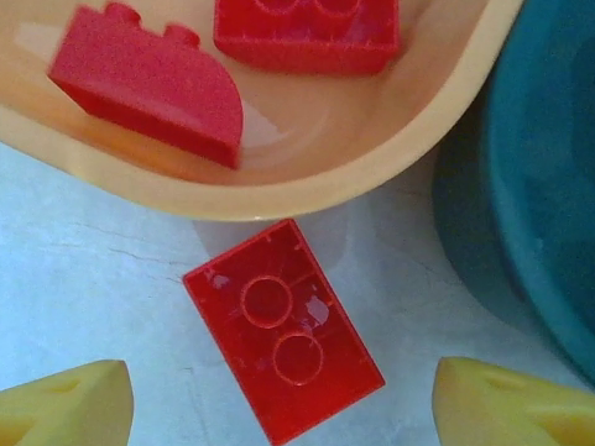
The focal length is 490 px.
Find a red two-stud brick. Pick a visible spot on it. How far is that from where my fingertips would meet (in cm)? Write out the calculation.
Where the fingertips would meet: pixel (281, 384), depth: about 9.3 cm
Red two-stud brick: pixel (282, 330), depth: about 12.1 cm
Ahead = object depth - fingertip depth = 12.1 - 9.3 = 2.8 cm
Right of the fingertips: about 0.1 cm
Down from the fingertips: about -0.3 cm
Straight-line distance = sqrt(ahead^2 + right^2 + down^2) = sqrt(2.8^2 + 0.1^2 + (-0.3)^2) = 2.8 cm
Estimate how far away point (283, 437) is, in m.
0.12
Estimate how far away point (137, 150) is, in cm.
13.3
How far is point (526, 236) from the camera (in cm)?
7.9
